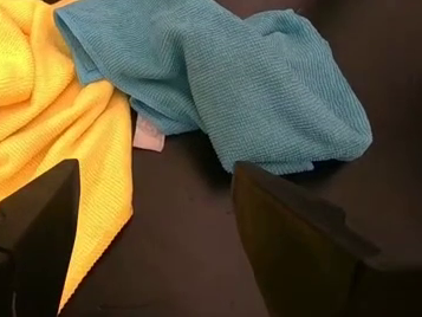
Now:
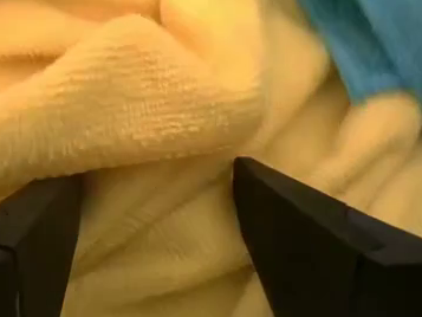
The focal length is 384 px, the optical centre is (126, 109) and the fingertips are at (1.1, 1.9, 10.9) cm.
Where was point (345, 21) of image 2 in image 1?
[79, 50]
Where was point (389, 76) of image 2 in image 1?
[96, 73]
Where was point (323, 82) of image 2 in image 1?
[71, 80]
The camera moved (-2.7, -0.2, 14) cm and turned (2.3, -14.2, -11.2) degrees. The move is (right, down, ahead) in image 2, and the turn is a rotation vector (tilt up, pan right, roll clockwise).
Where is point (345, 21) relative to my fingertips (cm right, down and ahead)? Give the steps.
In image 1: (79, 50)
Lens distortion: small
Corrected for the turn = (79, 50) rotated by (-2.3, 14.2, 11.2) degrees = (185, 67)
Disparity in x = 185 − 345 = -160 px
Pixels from centre = 185 − 126 = 59 px
Depth = (focal length × move right − pixels from centre × move ahead) ÷ disparity = (384 × (-2.7) − 59 × 14) ÷ (-160) = (-1036.8 − 826) ÷ (-160) = -1862.8 ÷ (-160) = 11.6 cm
Right of the camera = (x − centre x) × depth ÷ focal length = (345 − 126) × 11.6 ÷ 384 = 6.6 cm
Down from the camera = (y − centre y) × depth ÷ focal length = (21 − 109) × 11.6 ÷ 384 = -2.7 cm
From the fingertips = (right, down, depth) − fingertips = (6.6, -2.7, 11.6) − (1.1, 1.9, 10.9) = (5.5, -4.6, 0.7) cm
Would closing now pinch that exact spot? no
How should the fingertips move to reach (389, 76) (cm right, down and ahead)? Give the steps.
In image 1: (96, 73)
Lens distortion: small
Corrected for the turn = (96, 73) rotated by (-2.3, 14.2, 11.2) degrees = (197, 92)
Disparity in x = 197 − 389 = -192 px
Pixels from centre = 197 − 126 = 71 px
Depth = (focal length × move right − pixels from centre × move ahead) ÷ disparity = (384 × (-2.7) − 71 × 14) ÷ (-192) = (-1036.8 − 994) ÷ (-192) = -2030.8 ÷ (-192) = 10.6 cm
Right of the camera = (x − centre x) × depth ÷ focal length = (389 − 126) × 10.6 ÷ 384 = 7.3 cm
Down from the camera = (y − centre y) × depth ÷ focal length = (76 − 109) × 10.6 ÷ 384 = -0.9 cm
From the fingertips = (right, down, depth) − fingertips = (7.3, -0.9, 10.6) − (1.1, 1.9, 10.9) = (6.2, -2.8, -0.3) cm
Would closing now pinch that exact spot? no
